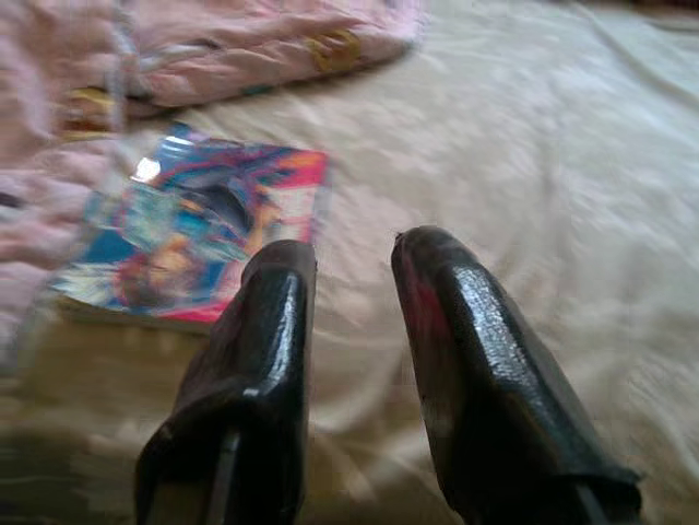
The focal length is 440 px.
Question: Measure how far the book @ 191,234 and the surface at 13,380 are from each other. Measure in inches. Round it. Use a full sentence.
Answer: The actual distance between the book @ 191,234 and the surface at 13,380 is close to 5 in.

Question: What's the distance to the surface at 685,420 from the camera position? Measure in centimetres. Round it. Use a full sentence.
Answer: The depth of the surface at 685,420 is 26 cm.

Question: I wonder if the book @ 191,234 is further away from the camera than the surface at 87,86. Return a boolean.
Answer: false

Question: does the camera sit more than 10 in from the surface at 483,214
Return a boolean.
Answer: true

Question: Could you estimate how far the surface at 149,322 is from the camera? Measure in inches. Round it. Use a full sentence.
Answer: In this image, the depth of the surface at 149,322 is roughly 11 in.

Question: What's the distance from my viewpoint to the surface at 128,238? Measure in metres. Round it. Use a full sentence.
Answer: The surface at 128,238 appears at a camera distance of 0.31 m.

